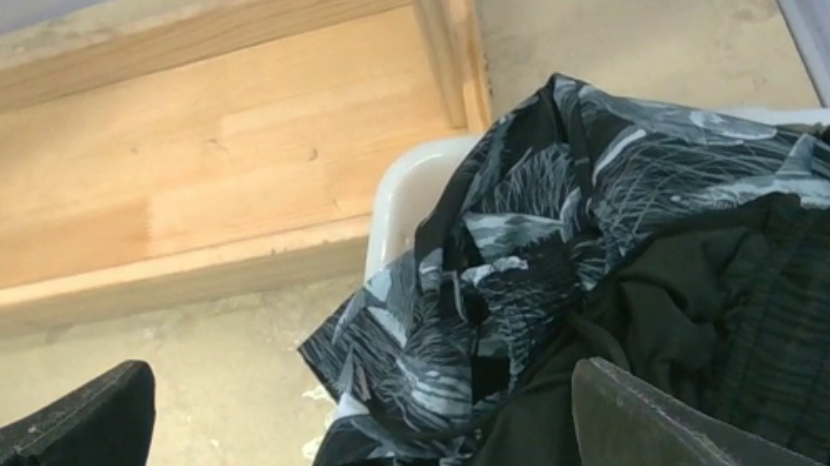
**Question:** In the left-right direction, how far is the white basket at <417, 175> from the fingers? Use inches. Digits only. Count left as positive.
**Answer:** -1.1

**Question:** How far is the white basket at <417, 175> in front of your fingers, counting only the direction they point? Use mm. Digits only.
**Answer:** 222

